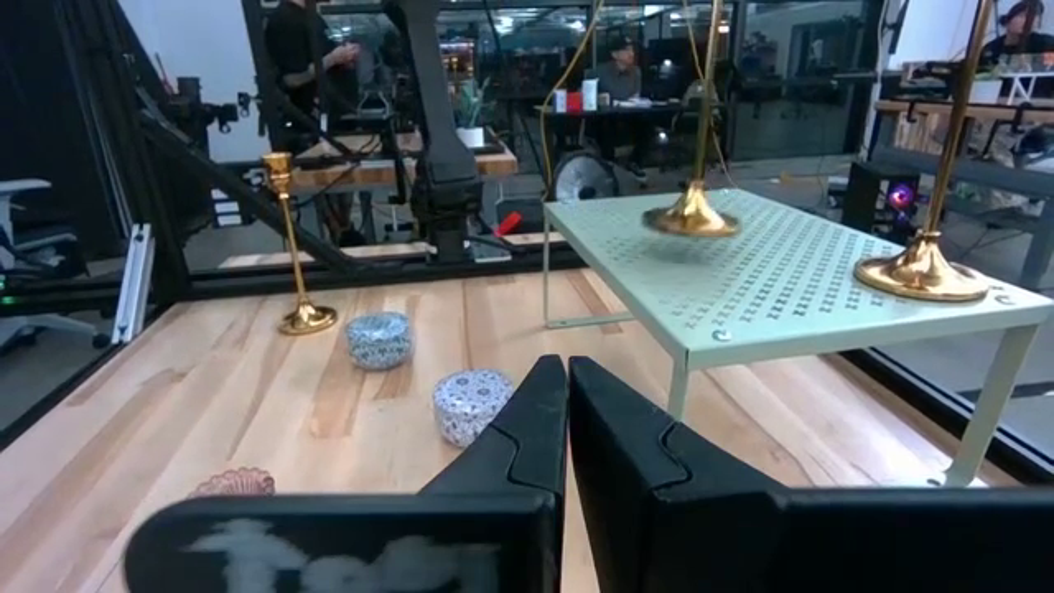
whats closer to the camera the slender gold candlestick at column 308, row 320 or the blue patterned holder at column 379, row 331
The blue patterned holder.
